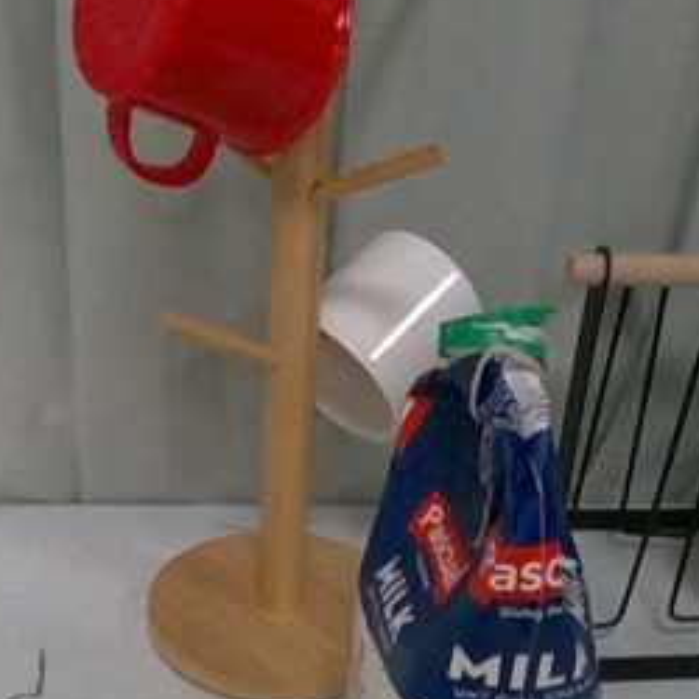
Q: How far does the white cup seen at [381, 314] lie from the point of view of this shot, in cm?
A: It's about 47.0 cm away.
